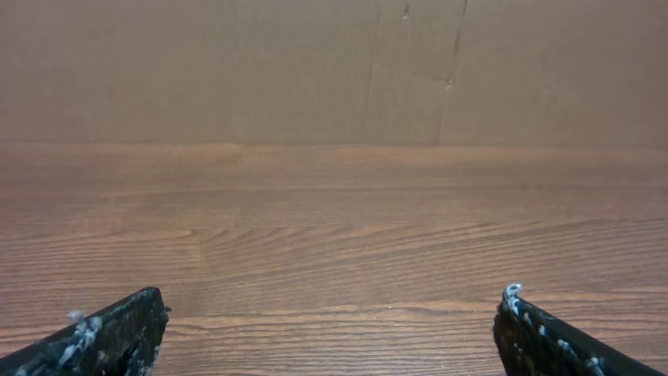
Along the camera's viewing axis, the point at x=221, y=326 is 27.9 cm out.
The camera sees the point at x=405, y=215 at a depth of 43.9 cm.
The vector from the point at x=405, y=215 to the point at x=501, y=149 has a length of 33.9 cm.
